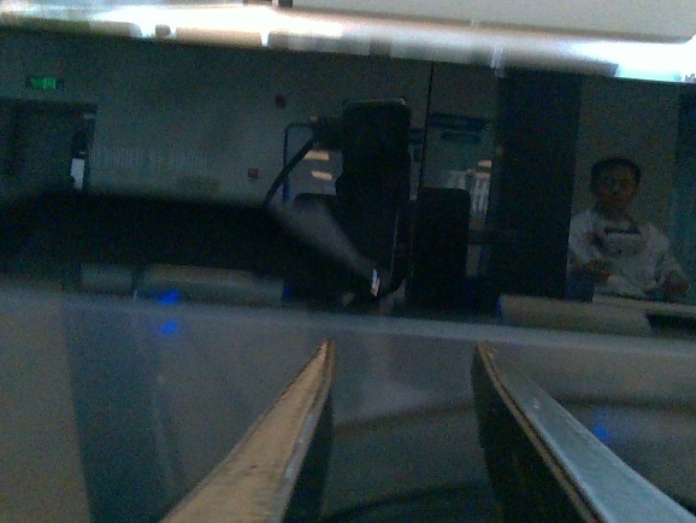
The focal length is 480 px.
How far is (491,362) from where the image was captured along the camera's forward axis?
0.09 m

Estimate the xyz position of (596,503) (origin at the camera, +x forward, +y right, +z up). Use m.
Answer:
(0.057, 0.030, -0.029)

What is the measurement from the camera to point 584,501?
0.06 metres

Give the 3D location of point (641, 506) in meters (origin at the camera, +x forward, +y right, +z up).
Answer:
(0.056, 0.035, -0.029)

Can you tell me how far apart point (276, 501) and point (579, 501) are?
0.04m

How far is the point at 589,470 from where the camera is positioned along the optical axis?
0.204 feet

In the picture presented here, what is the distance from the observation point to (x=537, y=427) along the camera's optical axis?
71 mm

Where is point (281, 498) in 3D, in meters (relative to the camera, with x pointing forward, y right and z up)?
(0.059, -0.008, -0.029)

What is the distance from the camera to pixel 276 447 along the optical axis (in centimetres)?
6.7

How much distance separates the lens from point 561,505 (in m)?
0.06

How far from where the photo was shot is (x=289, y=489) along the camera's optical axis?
61 millimetres

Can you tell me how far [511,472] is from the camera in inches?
3.09

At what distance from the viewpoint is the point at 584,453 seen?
0.213 feet
